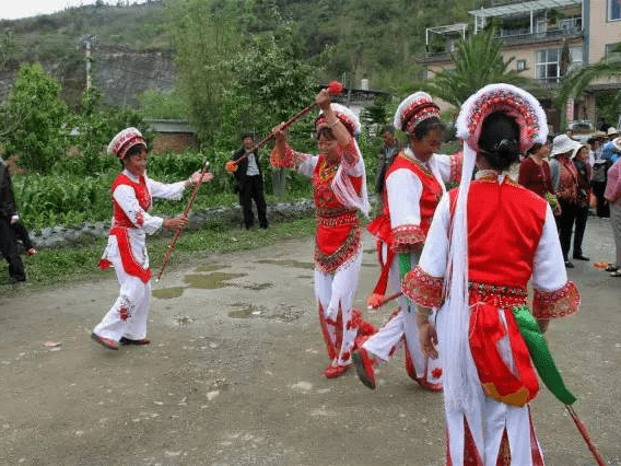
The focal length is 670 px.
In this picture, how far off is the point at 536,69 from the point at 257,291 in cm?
4089

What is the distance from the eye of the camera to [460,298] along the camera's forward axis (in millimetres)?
2749

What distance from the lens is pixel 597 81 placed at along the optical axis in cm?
3847

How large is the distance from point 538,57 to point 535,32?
179 cm

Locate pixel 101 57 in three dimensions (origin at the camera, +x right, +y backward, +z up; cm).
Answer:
(-2002, -6387, 1678)

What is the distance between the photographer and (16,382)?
494 cm

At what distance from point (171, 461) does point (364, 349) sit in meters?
1.37

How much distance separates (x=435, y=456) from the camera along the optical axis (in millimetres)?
3660

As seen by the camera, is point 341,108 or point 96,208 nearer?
point 341,108

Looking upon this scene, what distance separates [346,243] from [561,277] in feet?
7.01

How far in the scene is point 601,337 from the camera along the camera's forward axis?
582 centimetres

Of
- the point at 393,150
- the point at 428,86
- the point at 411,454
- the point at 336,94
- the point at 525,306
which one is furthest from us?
the point at 428,86

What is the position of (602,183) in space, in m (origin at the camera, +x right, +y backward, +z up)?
(5.40, -12.45, 0.92)

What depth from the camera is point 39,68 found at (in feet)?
55.3

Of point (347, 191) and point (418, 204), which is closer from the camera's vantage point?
point (418, 204)

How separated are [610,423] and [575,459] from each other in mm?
601

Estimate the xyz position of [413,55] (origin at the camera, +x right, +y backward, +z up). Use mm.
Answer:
(9211, -59938, 15844)

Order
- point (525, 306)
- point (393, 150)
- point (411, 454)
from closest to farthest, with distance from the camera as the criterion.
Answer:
1. point (525, 306)
2. point (411, 454)
3. point (393, 150)

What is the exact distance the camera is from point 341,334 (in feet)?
16.1

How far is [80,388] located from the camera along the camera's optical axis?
4780 mm

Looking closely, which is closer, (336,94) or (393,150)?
(336,94)

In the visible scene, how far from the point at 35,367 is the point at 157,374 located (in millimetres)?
1047

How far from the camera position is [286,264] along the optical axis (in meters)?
9.39
